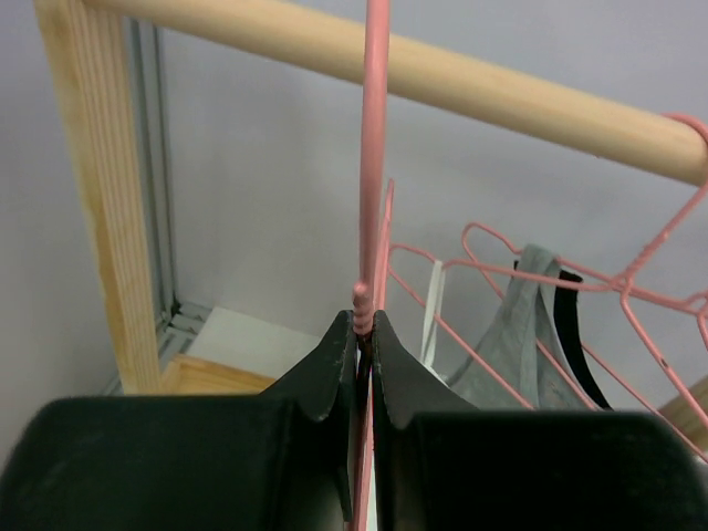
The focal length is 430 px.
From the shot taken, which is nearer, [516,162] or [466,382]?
[466,382]

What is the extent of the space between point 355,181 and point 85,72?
363mm

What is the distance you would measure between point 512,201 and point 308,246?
294 mm

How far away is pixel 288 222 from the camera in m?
0.627

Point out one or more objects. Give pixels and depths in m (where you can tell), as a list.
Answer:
- bare pink hanger [374,166]
- wooden rail [499,89]: 0.216 m

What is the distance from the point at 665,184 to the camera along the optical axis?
1.604 feet

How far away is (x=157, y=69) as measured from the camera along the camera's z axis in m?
0.506

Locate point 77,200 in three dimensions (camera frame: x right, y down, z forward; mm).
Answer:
(-308, -72, 468)

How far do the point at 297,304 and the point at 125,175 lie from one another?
457 millimetres

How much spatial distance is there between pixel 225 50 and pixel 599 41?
0.391 metres

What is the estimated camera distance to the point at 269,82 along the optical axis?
1.636 ft

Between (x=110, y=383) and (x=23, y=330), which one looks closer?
(x=23, y=330)

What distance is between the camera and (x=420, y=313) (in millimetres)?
694

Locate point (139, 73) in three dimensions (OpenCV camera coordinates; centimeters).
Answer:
(-25.3, -22.1, 49.1)

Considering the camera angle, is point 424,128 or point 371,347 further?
point 424,128

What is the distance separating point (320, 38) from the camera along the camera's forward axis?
21.0 centimetres

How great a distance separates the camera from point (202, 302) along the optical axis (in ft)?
2.546

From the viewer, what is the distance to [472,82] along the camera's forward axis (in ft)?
0.705
